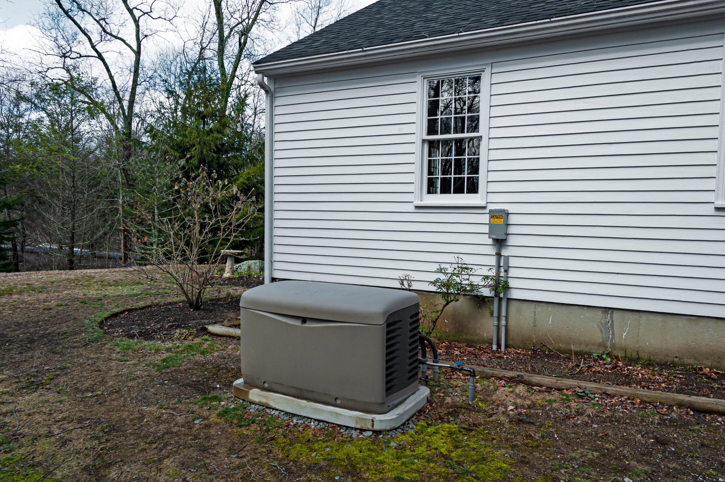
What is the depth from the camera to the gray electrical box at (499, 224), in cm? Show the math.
Opposite edges: (498, 209), (497, 239)
Real size across the view: about 36.3 cm
Size in the image = sqrt((498 - 497)^2 + (239 - 209)^2) = 30 px
Focal length: about 440 px
Distance = focal length * real size / size in the image = 440 * 36.3 / 30 = 532.4 cm
